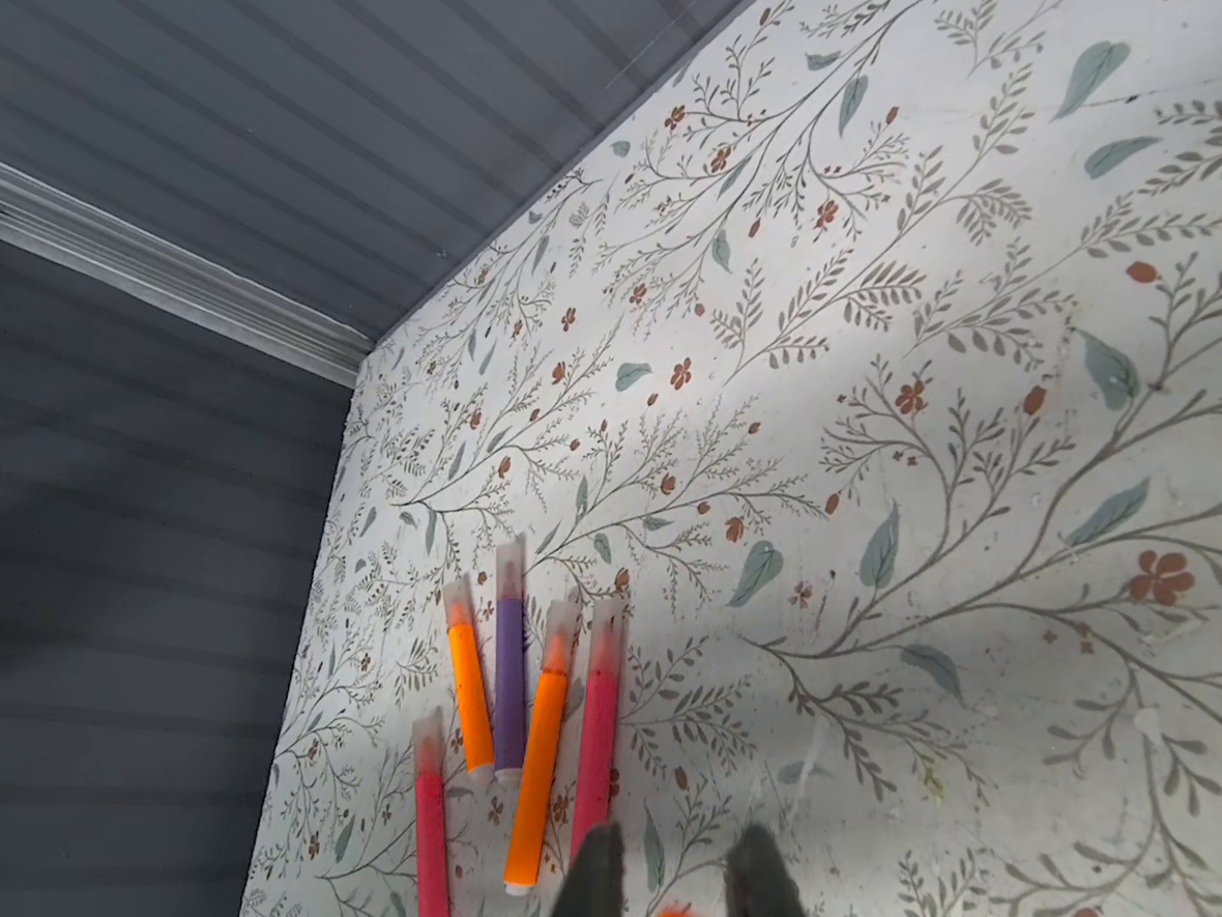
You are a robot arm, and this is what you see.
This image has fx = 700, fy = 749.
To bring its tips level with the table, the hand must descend 16 cm.
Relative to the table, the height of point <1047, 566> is 0 cm.
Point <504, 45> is 8 cm above the table.
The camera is 24 cm above the table.
